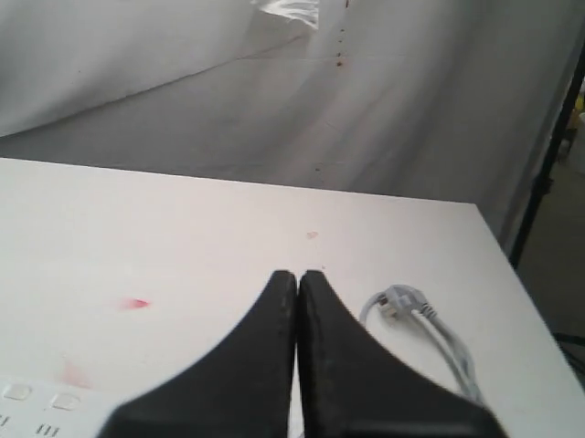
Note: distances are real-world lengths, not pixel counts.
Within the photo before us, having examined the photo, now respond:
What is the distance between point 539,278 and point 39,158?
1.666 meters

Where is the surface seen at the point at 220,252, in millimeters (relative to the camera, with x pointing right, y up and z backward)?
(-93, -68, -599)

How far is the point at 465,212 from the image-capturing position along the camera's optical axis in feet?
2.438

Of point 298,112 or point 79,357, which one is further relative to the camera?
point 298,112

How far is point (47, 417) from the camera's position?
0.361 metres

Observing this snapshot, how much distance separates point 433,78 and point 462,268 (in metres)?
0.472

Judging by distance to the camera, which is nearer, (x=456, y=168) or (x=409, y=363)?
(x=409, y=363)

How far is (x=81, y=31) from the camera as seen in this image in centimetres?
88.6

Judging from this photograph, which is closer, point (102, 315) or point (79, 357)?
point (79, 357)

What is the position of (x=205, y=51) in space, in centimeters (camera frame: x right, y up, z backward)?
(-17.1, 30.1, -90.7)

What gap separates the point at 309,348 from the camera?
87mm

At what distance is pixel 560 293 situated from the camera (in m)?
1.624

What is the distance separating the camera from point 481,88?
3.091 feet

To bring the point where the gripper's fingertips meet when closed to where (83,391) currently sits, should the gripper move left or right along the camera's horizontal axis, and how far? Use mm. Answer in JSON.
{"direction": "left", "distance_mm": 176}

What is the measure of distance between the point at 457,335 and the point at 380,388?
0.461 metres

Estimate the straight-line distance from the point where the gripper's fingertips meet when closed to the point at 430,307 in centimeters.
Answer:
41.0

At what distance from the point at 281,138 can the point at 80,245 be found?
529mm

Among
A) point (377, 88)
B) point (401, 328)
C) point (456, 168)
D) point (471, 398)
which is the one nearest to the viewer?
point (471, 398)

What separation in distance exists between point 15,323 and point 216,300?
20.5 centimetres

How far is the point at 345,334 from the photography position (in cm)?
8.3

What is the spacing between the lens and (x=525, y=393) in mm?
455

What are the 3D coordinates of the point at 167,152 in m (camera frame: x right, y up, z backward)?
(-0.280, 0.110, -1.026)

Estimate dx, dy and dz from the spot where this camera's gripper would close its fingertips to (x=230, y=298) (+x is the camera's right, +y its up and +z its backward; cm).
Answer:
(-7.2, -8.1, -40.8)

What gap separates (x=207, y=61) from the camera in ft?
3.013

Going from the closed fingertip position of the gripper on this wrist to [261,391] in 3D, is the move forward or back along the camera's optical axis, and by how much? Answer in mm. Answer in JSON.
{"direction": "back", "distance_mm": 59}

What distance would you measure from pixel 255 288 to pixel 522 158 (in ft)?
2.497

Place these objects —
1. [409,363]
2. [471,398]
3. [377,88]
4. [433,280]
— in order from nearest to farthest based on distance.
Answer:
1. [471,398]
2. [409,363]
3. [433,280]
4. [377,88]
